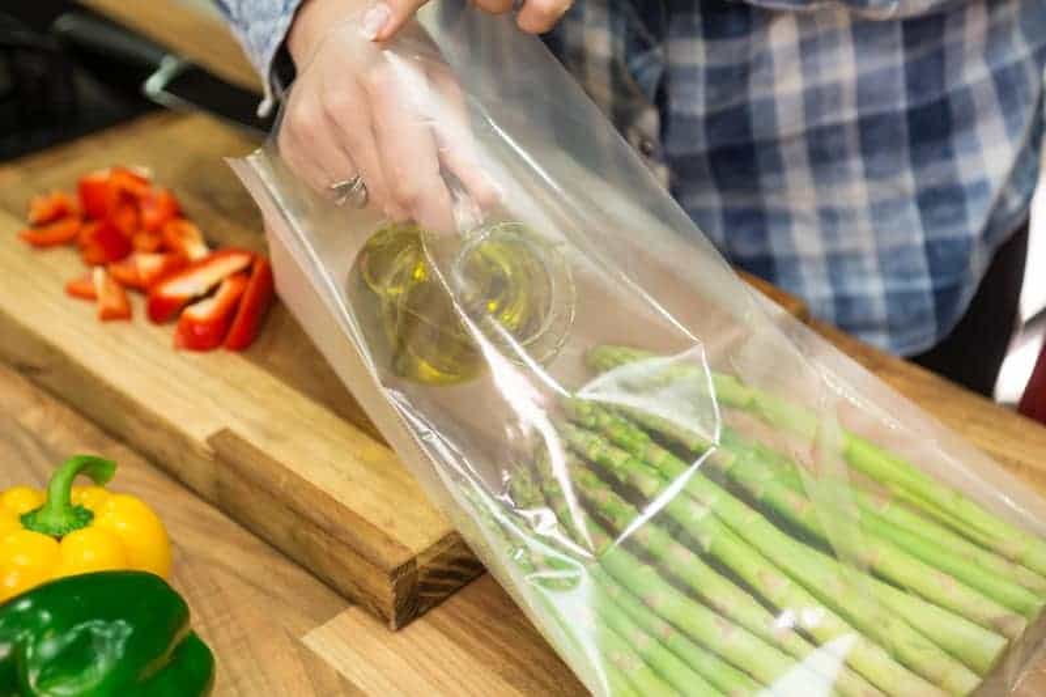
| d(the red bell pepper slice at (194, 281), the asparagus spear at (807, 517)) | 36 centimeters |
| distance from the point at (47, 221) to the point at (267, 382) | 20 centimeters |
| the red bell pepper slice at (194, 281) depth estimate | 99 centimeters |
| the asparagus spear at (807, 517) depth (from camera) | 77 centimeters |
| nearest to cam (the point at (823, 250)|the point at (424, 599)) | The point at (424, 599) |
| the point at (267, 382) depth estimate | 93 centimeters |
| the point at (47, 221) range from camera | 106 centimeters |
